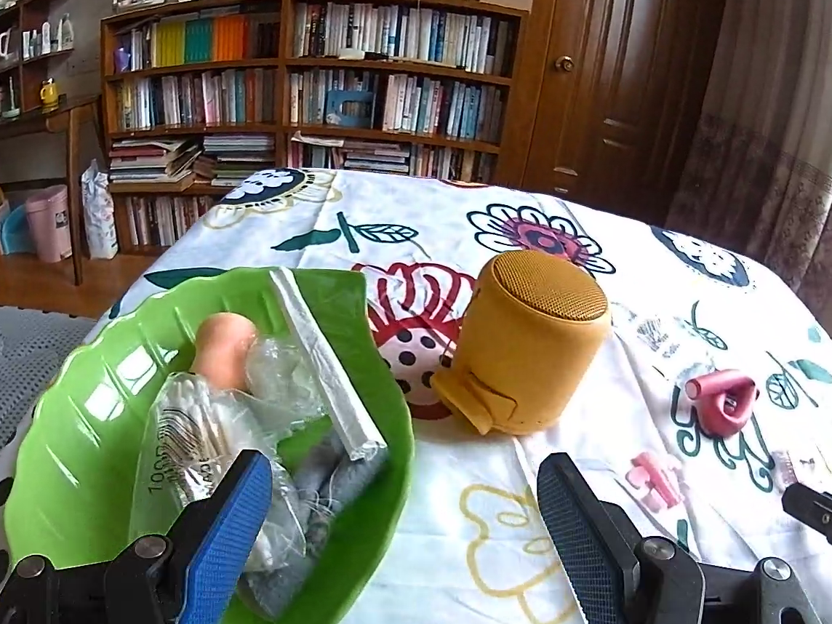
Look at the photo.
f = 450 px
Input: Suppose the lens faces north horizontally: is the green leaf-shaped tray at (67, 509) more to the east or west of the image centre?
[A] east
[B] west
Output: B
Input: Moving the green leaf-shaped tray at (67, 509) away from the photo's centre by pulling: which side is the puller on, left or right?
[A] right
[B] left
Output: B
